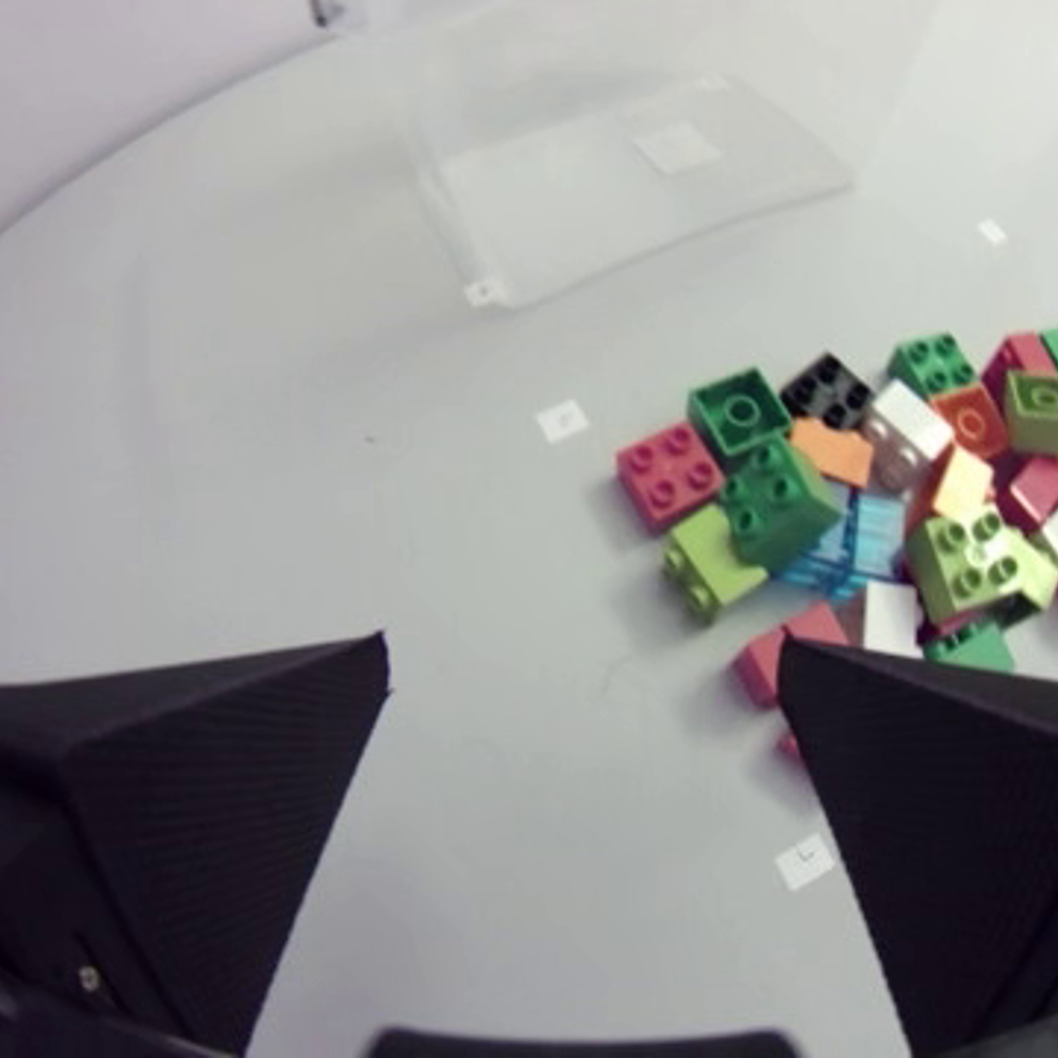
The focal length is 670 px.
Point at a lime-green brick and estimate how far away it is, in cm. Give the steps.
Position in the image: (703, 568)
Opposite edges: (681, 525), (734, 599)
Size in the image = sqrt((734 - 681)^2 + (599 - 525)^2) = 91 px
Real size: about 3.1 cm
Distance = focal length * real size / size in the image = 670 * 3.1 / 91 = 22.8 cm
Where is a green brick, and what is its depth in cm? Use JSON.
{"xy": [780, 509], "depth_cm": 20.5}
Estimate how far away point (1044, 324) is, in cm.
29.2
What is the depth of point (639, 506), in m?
0.252
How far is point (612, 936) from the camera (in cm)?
19.3
